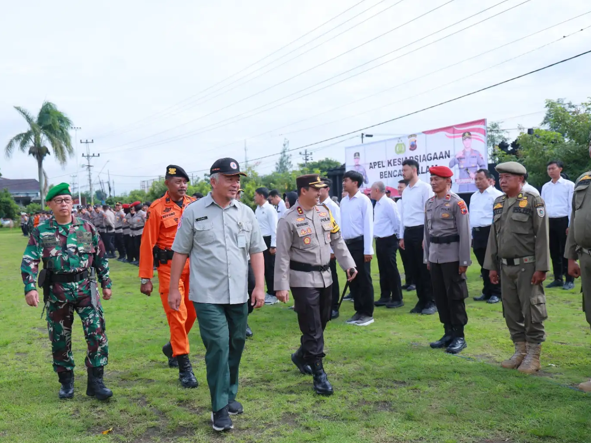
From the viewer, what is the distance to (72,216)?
15.5 ft

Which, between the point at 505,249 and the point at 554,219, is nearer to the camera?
the point at 505,249

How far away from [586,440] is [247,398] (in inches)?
103

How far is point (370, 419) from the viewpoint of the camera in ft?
13.1

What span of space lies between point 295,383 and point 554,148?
540 inches

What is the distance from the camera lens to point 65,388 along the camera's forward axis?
15.7 feet

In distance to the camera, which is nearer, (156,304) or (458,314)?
(458,314)

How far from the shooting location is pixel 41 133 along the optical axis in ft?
148

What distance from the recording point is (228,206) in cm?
421

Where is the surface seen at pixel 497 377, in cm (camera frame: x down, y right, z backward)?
(144, 187, -480)

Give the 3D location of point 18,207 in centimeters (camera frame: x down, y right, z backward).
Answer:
(-151, -3063, -5664)

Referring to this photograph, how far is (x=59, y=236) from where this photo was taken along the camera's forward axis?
458cm

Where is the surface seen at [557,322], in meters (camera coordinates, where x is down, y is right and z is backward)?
(1.31, 3.41, -6.74)

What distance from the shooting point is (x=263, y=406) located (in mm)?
4357

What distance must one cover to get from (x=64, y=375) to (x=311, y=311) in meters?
2.37

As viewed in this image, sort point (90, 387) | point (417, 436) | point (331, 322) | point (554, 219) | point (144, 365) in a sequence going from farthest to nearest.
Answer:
point (554, 219) > point (331, 322) > point (144, 365) > point (90, 387) > point (417, 436)

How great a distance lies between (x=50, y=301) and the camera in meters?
4.59

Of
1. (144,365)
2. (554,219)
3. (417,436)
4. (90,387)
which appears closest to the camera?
(417,436)

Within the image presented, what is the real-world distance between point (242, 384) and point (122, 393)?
1125 mm

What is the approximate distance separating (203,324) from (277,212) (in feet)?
19.3

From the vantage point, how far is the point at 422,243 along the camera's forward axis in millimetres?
8578

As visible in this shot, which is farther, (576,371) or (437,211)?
(437,211)

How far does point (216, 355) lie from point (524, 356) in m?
3.05
